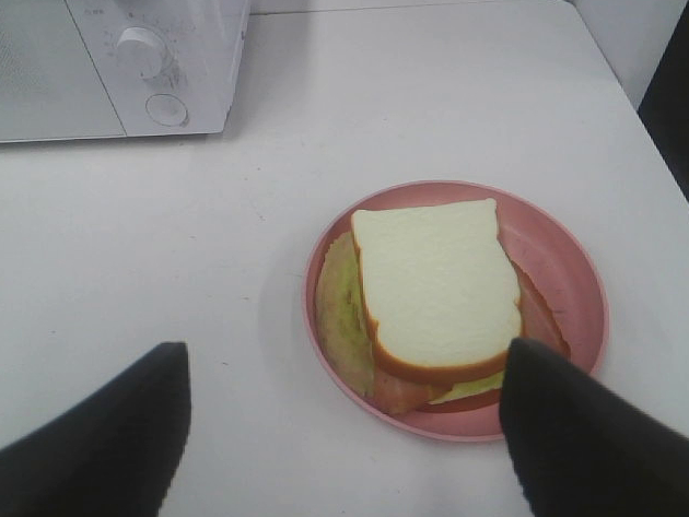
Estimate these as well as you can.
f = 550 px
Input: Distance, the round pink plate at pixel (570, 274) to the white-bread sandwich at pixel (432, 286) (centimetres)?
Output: 12.0
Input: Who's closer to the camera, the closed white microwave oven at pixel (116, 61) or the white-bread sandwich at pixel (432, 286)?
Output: white-bread sandwich
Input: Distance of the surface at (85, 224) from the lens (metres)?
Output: 0.478
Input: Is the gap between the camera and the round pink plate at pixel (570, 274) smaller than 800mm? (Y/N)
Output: Y.
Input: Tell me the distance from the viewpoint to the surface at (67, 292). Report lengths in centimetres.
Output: 43.6
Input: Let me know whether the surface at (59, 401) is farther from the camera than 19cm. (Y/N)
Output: Y.
